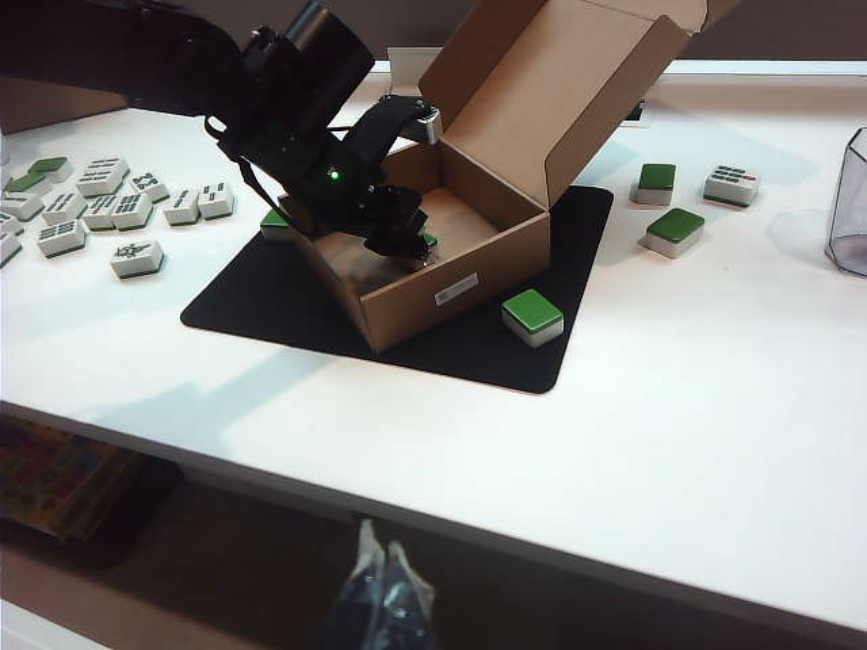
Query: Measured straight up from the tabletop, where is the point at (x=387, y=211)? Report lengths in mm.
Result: 102
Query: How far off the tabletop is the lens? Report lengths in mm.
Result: 367
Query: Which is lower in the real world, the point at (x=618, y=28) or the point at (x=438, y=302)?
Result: point at (x=438, y=302)
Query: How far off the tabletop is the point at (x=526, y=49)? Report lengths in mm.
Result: 131
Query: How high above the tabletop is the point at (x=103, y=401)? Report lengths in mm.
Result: 0
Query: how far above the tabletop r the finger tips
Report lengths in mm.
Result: 276
